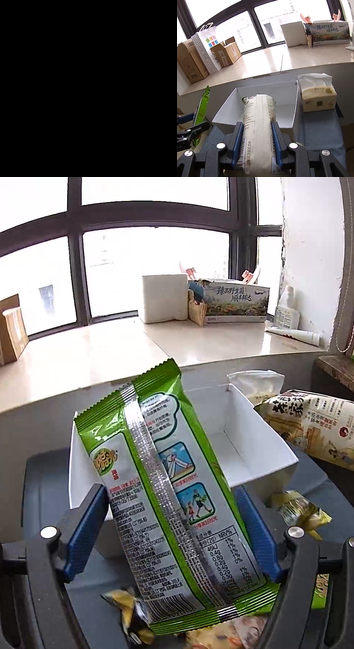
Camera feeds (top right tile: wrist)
Check whether the box near (x=267, y=91) lies at a greater depth than the long cream snack bag near (x=260, y=116).
yes
Depth estimate for the tissue pack near (x=318, y=100), please. Use cm. Number only.
36.1
how far away is the box near (x=267, y=91) from the tissue pack near (x=318, y=100)
Use cm. Number only.
21.2
Of the two, the point at (x=299, y=131) and the point at (x=214, y=150), which is closest to the camera?
point at (x=214, y=150)
Let me know the depth of the point at (x=203, y=26). Use cm. Number only.
75.1
Pick the farther one: the point at (x=274, y=69) or the point at (x=272, y=136).
point at (x=274, y=69)
